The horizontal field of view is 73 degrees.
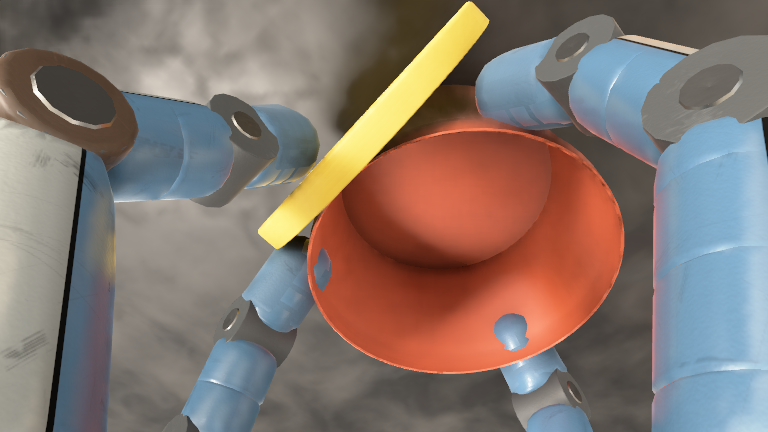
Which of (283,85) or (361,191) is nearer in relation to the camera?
(361,191)

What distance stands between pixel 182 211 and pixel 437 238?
134 millimetres

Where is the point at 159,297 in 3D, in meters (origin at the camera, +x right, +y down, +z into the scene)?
(-0.129, 0.047, 0.297)

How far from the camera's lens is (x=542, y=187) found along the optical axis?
0.668ft

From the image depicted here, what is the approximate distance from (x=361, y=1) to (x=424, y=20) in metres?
0.026

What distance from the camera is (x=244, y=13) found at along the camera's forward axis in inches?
8.22

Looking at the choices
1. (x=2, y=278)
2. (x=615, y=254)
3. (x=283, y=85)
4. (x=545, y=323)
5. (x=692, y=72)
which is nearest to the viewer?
(x=2, y=278)

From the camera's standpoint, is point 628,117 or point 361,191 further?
point 361,191

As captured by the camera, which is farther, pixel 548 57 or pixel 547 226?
pixel 547 226

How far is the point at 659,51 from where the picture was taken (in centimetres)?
9.5

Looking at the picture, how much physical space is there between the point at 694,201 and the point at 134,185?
0.091m

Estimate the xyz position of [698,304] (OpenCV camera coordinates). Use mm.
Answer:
(37, 10, 60)

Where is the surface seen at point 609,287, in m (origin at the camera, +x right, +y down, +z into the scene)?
(0.073, 0.023, 0.166)

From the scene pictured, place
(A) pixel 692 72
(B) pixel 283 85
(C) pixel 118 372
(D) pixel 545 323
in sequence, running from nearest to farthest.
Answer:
(A) pixel 692 72
(D) pixel 545 323
(B) pixel 283 85
(C) pixel 118 372

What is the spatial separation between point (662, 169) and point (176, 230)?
24.4 centimetres

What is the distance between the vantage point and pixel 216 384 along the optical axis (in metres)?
0.152

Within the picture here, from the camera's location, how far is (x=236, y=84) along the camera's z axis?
0.226 meters

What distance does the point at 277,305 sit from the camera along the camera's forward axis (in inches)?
6.49

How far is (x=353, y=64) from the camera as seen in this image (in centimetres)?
22.0

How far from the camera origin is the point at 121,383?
0.341 m

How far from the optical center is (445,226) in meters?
0.214
